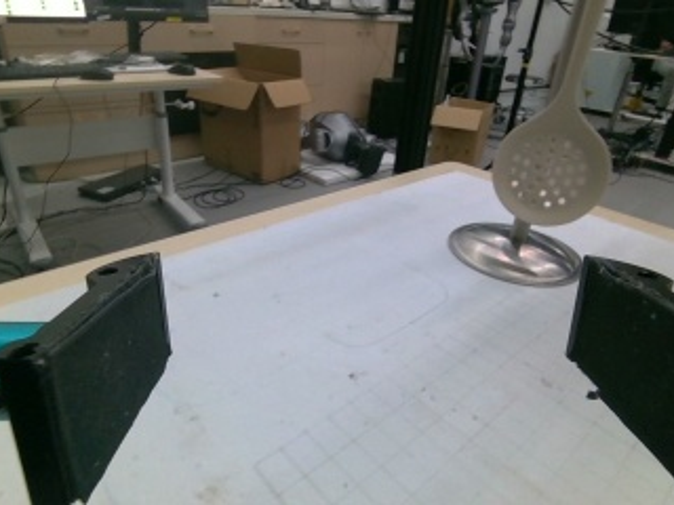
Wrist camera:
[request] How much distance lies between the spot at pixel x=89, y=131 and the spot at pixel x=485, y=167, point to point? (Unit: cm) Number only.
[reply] 228.0
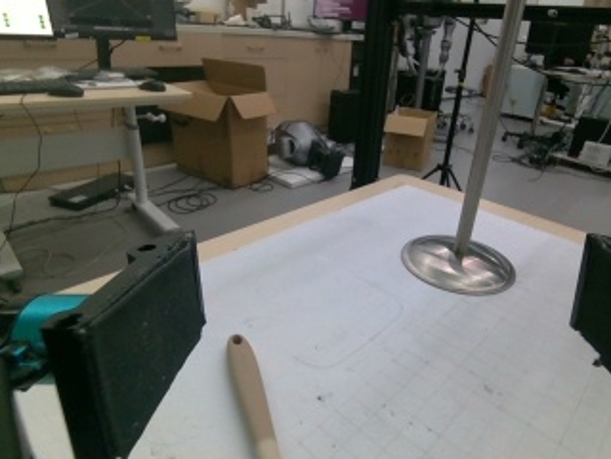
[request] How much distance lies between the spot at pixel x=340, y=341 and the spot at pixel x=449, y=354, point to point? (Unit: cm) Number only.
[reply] 10.4
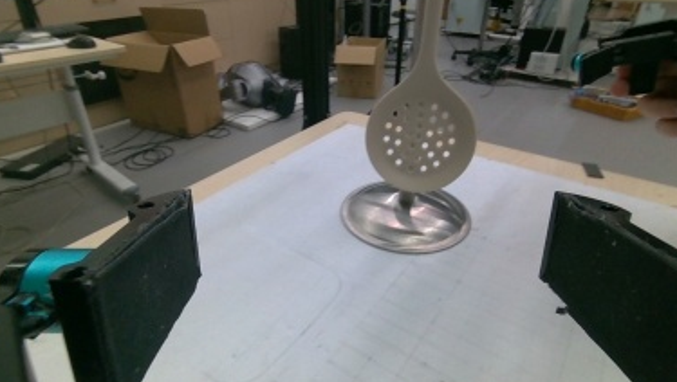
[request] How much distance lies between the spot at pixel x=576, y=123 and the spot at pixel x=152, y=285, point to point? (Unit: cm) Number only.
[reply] 288.2
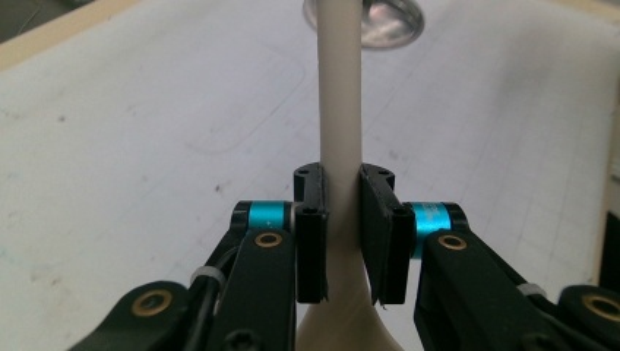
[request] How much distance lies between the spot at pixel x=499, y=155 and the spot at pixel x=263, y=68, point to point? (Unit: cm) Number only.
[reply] 23.6
